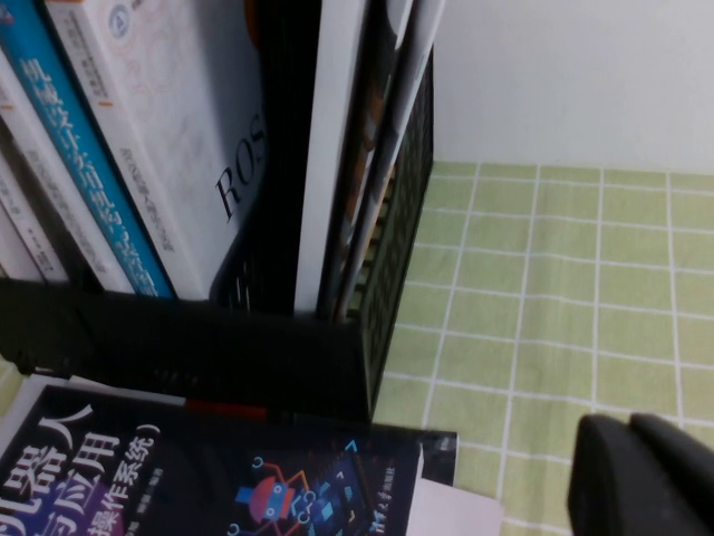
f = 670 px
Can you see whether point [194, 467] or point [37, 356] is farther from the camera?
Point [37, 356].

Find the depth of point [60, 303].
37.9 cm.

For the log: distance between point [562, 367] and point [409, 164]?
16.3 cm.

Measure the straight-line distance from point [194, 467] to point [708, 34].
42.8 cm.

